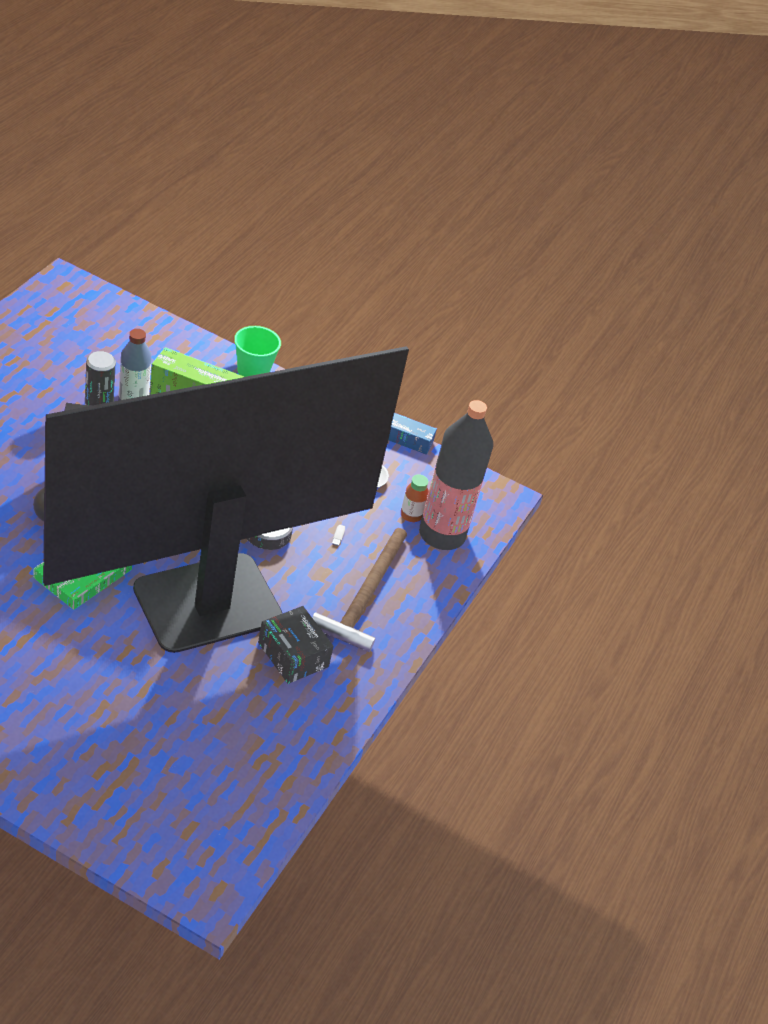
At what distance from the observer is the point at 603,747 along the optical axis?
3394 millimetres

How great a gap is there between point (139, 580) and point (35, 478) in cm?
30.5

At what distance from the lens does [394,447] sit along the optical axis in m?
2.945

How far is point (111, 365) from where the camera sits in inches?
109.24

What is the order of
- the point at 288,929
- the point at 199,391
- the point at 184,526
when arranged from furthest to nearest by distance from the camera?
the point at 288,929 → the point at 184,526 → the point at 199,391

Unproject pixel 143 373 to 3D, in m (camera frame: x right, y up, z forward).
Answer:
(-0.445, 0.256, 2.838)

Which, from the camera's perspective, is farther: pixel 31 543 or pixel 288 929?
pixel 288 929

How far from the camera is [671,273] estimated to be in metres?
4.737

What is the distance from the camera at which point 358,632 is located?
2.570 meters

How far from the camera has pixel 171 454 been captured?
2288 mm

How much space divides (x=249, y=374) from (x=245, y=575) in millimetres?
519

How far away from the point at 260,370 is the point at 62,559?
2.531 feet

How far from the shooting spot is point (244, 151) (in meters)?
4.817

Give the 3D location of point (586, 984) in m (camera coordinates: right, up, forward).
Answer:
(0.393, -0.918, 2.979)

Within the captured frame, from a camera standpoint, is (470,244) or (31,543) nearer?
(31,543)

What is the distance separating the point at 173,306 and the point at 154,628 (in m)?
1.870

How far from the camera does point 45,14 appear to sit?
204.72 inches
